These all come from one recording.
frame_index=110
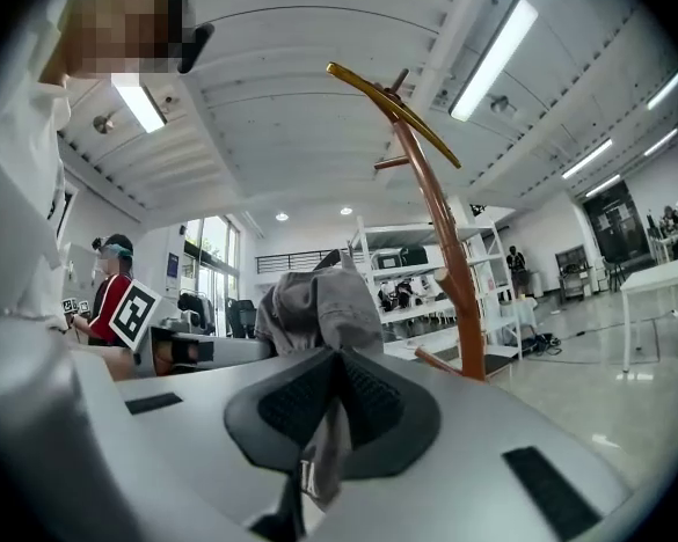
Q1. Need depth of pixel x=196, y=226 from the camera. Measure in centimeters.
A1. 423 cm

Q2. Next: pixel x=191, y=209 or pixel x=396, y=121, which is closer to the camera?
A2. Pixel x=396, y=121

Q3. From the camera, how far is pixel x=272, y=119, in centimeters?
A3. 132 cm

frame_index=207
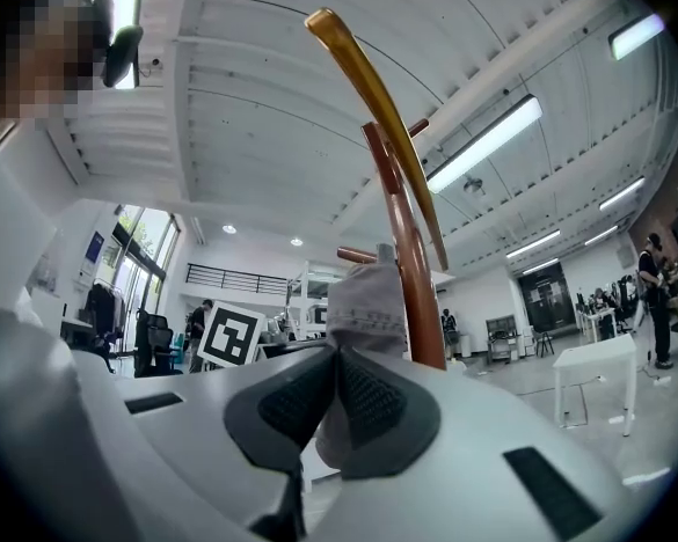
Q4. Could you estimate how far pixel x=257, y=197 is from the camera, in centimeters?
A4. 202 cm

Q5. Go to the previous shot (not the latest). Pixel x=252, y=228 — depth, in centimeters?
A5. 757 cm

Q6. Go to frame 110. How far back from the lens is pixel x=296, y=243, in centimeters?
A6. 829 cm

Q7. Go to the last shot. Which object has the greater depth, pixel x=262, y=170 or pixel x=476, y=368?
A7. Pixel x=476, y=368

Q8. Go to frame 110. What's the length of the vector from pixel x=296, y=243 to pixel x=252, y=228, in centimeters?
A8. 219 cm

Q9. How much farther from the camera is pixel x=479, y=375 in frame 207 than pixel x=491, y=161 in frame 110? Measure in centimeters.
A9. 116 cm

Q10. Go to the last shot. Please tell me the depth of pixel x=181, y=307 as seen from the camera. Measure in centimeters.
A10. 581 cm

